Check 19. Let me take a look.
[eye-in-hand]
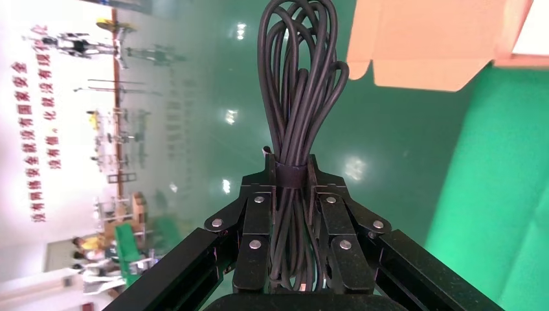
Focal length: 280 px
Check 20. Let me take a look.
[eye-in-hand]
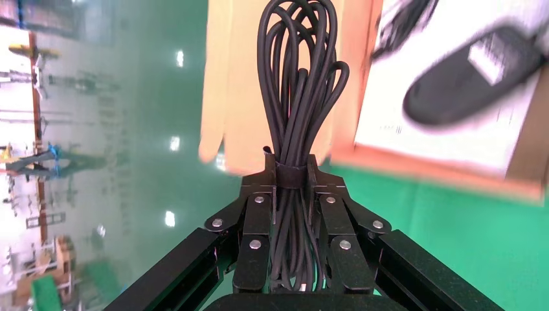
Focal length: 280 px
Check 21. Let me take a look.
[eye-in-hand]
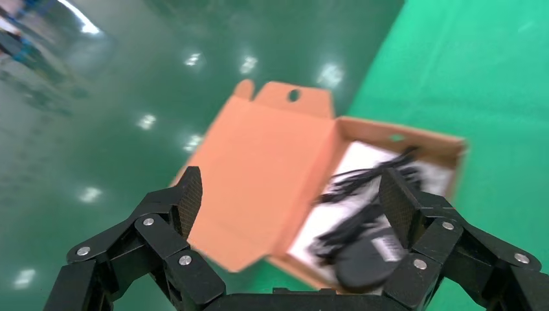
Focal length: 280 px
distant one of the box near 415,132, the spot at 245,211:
the spot at 245,211
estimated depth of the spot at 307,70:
0.582 metres
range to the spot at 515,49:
0.417 metres
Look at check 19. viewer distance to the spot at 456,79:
0.393 metres
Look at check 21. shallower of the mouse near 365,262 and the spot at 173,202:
the spot at 173,202
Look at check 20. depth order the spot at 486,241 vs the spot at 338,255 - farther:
the spot at 486,241
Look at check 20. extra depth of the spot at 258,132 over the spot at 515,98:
0.142 metres
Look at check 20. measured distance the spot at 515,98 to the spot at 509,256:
0.133 metres
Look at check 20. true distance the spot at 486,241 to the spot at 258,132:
0.266 metres
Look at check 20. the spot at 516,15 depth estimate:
0.224 metres
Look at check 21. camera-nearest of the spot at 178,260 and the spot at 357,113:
the spot at 178,260
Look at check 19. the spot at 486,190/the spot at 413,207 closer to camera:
the spot at 486,190
